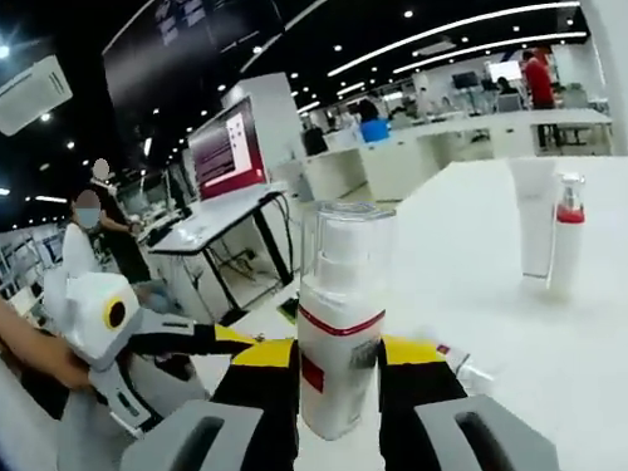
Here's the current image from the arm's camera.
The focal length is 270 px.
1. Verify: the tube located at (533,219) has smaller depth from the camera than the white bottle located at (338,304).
no
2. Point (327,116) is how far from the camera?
About 5.18 metres from the camera.
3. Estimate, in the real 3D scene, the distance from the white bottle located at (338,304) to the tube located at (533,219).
approx 0.29 metres
